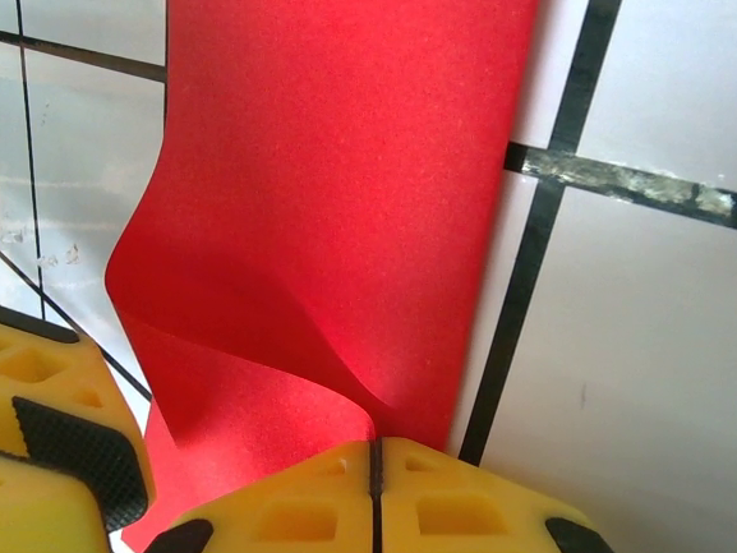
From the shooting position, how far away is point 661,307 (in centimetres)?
6.4

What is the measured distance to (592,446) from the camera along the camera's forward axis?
0.073 meters

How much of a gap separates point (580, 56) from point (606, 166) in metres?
0.014

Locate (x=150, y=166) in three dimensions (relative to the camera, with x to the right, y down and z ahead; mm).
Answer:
(-60, -30, 138)

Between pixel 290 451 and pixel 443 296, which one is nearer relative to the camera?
pixel 443 296

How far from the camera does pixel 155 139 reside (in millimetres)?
133

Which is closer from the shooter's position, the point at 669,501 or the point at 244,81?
the point at 669,501

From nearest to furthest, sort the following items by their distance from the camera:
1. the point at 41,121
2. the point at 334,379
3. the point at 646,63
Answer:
the point at 646,63
the point at 334,379
the point at 41,121

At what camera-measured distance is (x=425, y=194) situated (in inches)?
3.20

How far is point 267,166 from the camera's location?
103 millimetres

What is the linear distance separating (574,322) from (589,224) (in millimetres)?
14

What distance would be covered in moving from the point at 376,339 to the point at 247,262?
1.50 inches

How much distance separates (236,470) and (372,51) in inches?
4.05

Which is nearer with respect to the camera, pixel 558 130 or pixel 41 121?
pixel 558 130

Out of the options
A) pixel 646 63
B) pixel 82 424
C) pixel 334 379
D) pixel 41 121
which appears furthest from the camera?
pixel 41 121

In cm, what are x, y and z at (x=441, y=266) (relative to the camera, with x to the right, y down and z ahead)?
(1.2, -0.2, 8.2)

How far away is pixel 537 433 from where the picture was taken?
78 mm

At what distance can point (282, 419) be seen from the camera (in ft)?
0.370

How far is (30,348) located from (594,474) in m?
0.103

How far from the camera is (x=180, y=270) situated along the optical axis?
131 mm

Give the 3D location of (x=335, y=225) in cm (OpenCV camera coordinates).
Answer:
(-0.6, -0.9, 9.4)

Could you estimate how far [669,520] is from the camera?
0.221ft

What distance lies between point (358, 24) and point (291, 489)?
0.074m
